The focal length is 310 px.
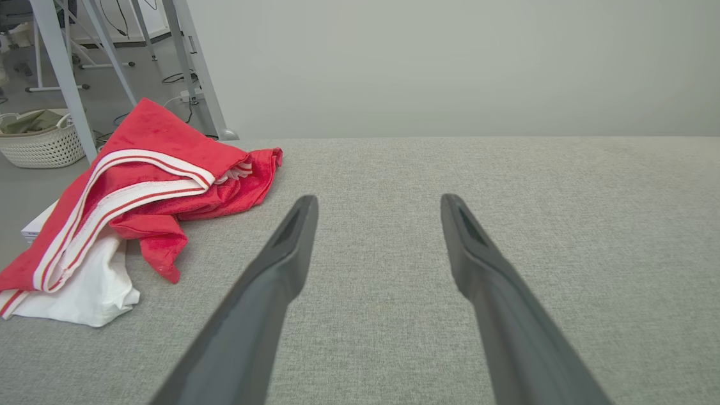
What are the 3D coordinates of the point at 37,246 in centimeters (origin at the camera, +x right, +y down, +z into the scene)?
(-28.0, 3.9, 26.5)

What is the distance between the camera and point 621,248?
26.2 cm

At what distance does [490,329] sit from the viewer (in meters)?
0.07

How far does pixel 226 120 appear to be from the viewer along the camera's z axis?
2.363ft

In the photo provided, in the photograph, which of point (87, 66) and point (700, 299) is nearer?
point (700, 299)

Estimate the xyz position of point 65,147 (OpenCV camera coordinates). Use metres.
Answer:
(-1.017, -0.190, 1.047)

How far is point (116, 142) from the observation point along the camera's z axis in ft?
0.96

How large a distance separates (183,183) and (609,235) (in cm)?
39.6

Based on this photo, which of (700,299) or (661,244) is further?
(661,244)

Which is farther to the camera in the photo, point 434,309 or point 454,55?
point 454,55

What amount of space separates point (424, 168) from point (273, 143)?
0.738 ft

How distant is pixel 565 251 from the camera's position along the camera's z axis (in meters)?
0.26

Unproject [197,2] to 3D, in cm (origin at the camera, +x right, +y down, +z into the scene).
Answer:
(-30.5, -37.6, 55.7)

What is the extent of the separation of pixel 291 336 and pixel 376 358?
0.06 metres

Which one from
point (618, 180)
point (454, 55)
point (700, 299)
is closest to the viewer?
point (700, 299)

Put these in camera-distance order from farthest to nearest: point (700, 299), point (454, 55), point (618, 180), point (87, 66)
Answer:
point (87, 66) > point (454, 55) > point (618, 180) > point (700, 299)

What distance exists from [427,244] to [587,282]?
127 mm

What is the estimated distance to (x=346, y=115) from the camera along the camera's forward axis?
0.67 meters

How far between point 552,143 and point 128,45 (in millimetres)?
3097

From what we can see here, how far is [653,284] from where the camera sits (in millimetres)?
236

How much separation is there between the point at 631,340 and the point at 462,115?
51.8 cm

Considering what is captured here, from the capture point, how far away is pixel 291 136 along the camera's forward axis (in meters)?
0.72

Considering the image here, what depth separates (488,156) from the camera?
1.282 ft
